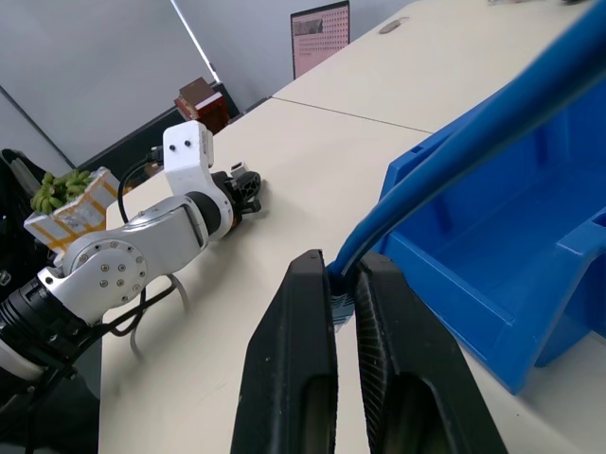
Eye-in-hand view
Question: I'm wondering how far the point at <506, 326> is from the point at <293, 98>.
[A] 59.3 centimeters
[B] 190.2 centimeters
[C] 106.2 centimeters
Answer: A

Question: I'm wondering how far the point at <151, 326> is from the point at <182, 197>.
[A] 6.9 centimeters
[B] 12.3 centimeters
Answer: B

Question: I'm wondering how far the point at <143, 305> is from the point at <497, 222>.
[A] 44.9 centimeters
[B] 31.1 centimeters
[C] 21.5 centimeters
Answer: B

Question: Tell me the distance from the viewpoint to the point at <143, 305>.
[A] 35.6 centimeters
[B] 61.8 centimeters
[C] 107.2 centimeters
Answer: A

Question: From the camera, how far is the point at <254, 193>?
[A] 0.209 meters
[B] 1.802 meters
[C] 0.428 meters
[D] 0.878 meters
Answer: C

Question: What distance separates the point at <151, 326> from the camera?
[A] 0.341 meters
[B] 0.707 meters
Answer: A

